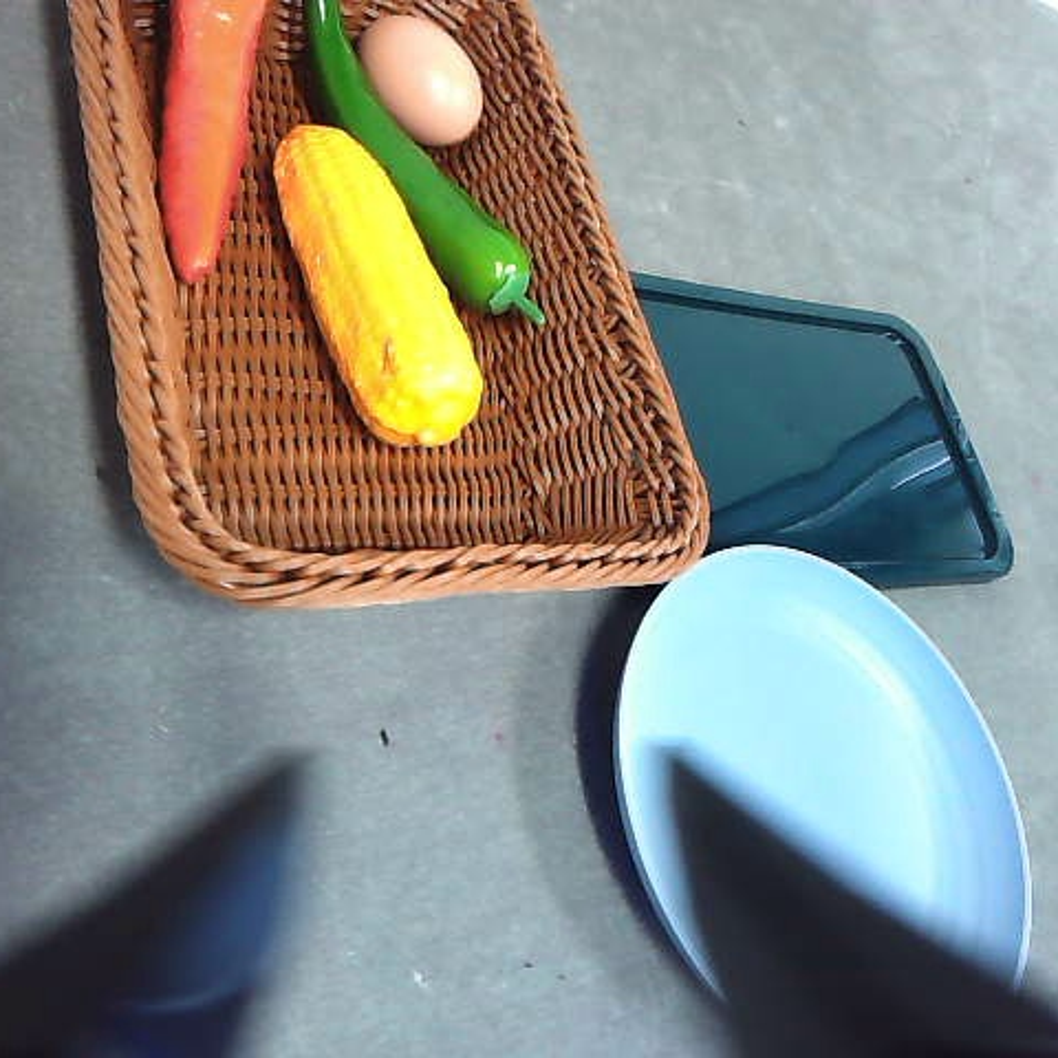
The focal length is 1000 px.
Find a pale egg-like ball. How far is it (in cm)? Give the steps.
Pixel: (419, 76)
Edges: (387, 103), (462, 49)
Apparent size = √((462 - 387)² + (103 - 49)²) = 92 px
Real size ≈ 4.0 cm
Distance from the camera = focal length × real size / apparent size = 1000 × 4.0 / 92 = 43.5 cm
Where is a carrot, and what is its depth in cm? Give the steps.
Pixel: (208, 122)
Edges: (163, 132), (248, 145)
Apparent size = √((248 - 163)² + (145 - 132)²) = 86 px
Real size ≈ 3.0 cm
Distance from the camera = focal length × real size / apparent size = 1000 × 3.0 / 86 = 34.9 cm
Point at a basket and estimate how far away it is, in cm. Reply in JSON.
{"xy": [404, 472], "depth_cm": 36.6}
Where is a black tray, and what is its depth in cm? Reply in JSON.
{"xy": [821, 430], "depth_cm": 51.0}
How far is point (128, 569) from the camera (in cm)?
31.5
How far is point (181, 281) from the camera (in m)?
0.35
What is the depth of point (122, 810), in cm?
28.4
